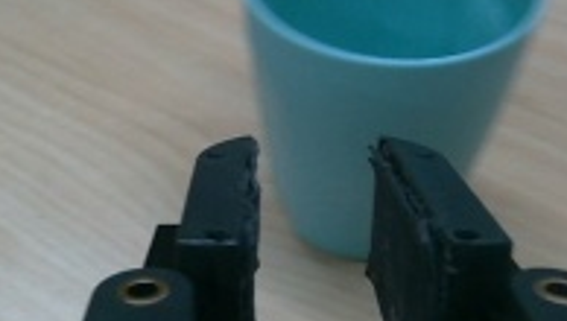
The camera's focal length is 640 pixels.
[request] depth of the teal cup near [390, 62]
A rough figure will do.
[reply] The distance from the camera to the teal cup near [390, 62] is 6 in.
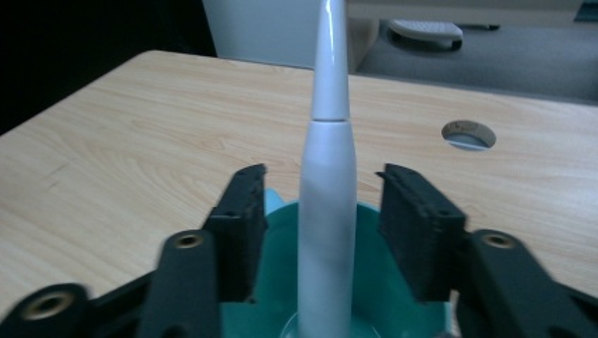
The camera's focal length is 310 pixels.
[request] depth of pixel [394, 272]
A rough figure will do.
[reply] The distance from the camera to pixel [394, 272] is 5 in.
